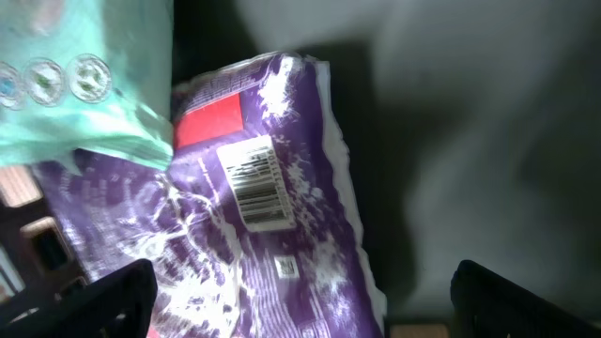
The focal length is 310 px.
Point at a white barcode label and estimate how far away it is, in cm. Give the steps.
Pixel: (247, 156)
Edges: (242, 141), (271, 230)
Size in the image = √((271 − 242)² + (230 − 141)²) = 94 px
Real size ≈ 3.4 cm
Depth = focal length × real size ÷ size in the image = 310 × 3.4 ÷ 94 = 11.2 cm
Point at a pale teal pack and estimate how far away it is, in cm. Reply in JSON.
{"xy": [86, 47], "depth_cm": 10.0}
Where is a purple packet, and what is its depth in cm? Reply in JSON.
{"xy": [240, 221], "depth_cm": 11.5}
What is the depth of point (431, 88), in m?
0.127
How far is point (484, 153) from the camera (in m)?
0.130
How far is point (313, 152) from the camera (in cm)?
10.3
